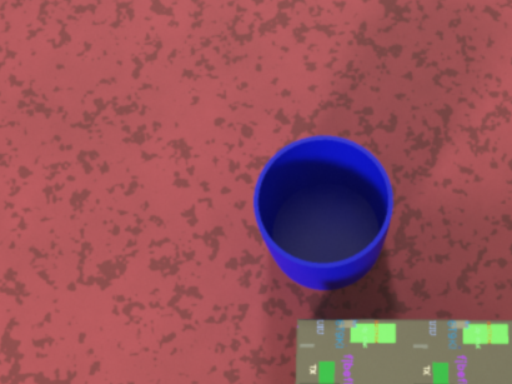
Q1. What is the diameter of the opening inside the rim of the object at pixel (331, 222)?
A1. approximately 6.8 centimeters

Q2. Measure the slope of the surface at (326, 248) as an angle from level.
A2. approximately 0 deg

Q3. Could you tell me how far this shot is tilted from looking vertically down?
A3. approximately 21 deg

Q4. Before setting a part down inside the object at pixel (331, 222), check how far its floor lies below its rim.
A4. approximately 5.9 centimeters

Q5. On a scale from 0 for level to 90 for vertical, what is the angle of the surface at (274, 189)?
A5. approximately 87 deg

